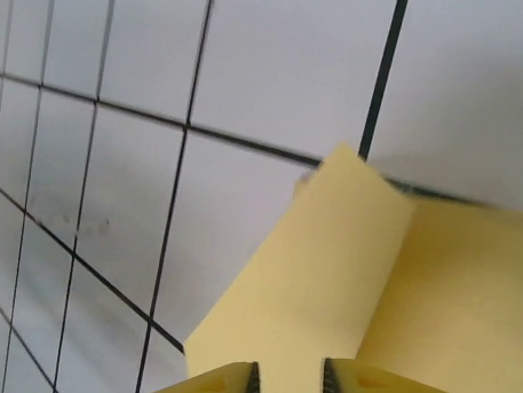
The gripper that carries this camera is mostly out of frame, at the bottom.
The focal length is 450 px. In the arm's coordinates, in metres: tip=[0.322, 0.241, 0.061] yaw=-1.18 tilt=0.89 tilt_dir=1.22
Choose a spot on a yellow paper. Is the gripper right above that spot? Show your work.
Yellow paper: pixel (307, 309)
Where the gripper would land: (417, 343)
Gap right in the picture ≈ -0.021 m
Gap up in the picture ≈ 0.011 m
Picture right, in the arm's axes = (cos(yaw), sin(yaw)) = (cos(-1.18), sin(-1.18)) = (0.381, -0.925)
Picture up, in the arm's axes = (-sin(yaw), cos(yaw)) = (0.925, 0.381)
Move = gap right · picture right + gap up · picture up = -0.021 · (0.381, -0.925) + 0.011 · (0.925, 0.381) = (0.002, 0.024) m
Target = tip + move = (0.322, 0.241) + (0.002, 0.024) = (0.324, 0.265) m
Length of the move = √(0.002² + 0.024²) = 0.024 m
Lined up (within 0.02 m)? 0.024 ≥ 0.02, so no
